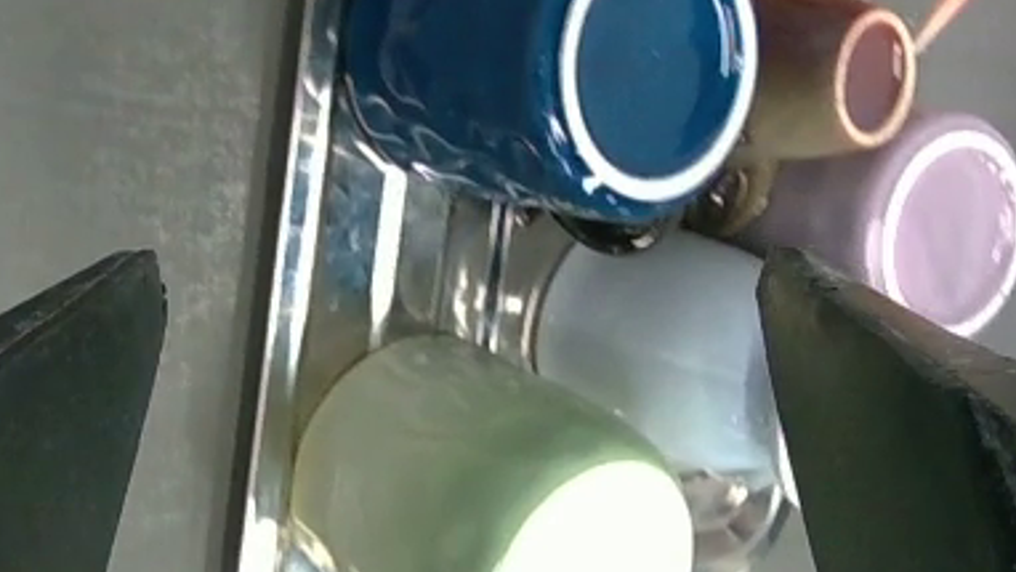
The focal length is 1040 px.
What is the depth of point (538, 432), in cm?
27.1
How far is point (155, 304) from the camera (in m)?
0.148
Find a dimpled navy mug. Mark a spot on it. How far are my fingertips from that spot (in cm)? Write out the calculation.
Where the fingertips would meet: at (456, 277), depth ≈ 14.9 cm
Dimpled navy mug: at (551, 54), depth ≈ 24.4 cm
Forward = object depth - fingertip depth = 24.4 - 14.9 = 9.5 cm
Right of the fingertips ≈ 2.3 cm
Down from the fingertips ≈ -4.0 cm
Distance = √(forward² + right² + down²) = √(9.5² + 2.3² + (-4.0)²) = 10.6 cm
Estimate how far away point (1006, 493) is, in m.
0.081
